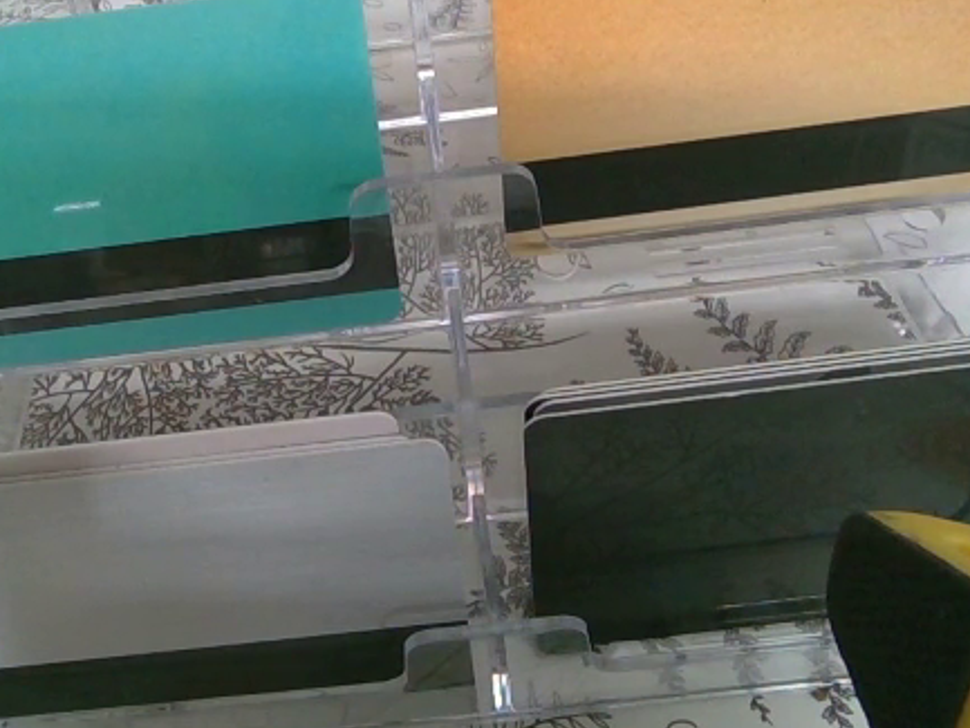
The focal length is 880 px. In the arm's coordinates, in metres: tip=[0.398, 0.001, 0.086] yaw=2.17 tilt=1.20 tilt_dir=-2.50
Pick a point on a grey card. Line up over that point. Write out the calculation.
Grey card: pixel (180, 552)
Where the gripper would land: (446, 725)
Gap right in the picture ≈ -0.037 m
Gap up in the picture ≈ 0.015 m
Picture right, in the arm's axes = (cos(yaw), sin(yaw)) = (cos(2.17), sin(2.17)) = (-0.564, 0.826)
Picture up, in the arm's axes = (-sin(yaw), cos(yaw)) = (-0.826, -0.564)
Move = gap right * picture right + gap up * picture up = -0.037 * (-0.564, 0.826) + 0.015 * (-0.826, -0.564) = (0.008, -0.039) m
New position = tip + move = (0.398, 0.001) + (0.008, -0.039) = (0.406, -0.038) m
Length of the move = sqrt(0.008^2 + (-0.039)^2) = 0.040 m
Lined up to begin with (within 0.02 m)? 0.040 >= 0.02, so no
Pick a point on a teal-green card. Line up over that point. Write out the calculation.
Teal-green card: pixel (90, 126)
Where the gripper would land: (446, 725)
Gap right in the picture ≈ -0.045 m
Gap up in the picture ≈ 0.061 m
Picture right, in the arm's axes = (cos(yaw), sin(yaw)) = (cos(2.17), sin(2.17)) = (-0.564, 0.826)
Picture up, in the arm's axes = (-sin(yaw), cos(yaw)) = (-0.826, -0.564)
Move = gap right * picture right + gap up * picture up = -0.045 * (-0.564, 0.826) + 0.061 * (-0.826, -0.564) = (-0.025, -0.072) m
New position = tip + move = (0.398, 0.001) + (-0.025, -0.072) = (0.373, -0.071) m
Length of the move = sqrt((-0.025)^2 + (-0.072)^2) = 0.076 m
Lined up to begin with (within 0.02 m)? 0.076 >= 0.02, so no
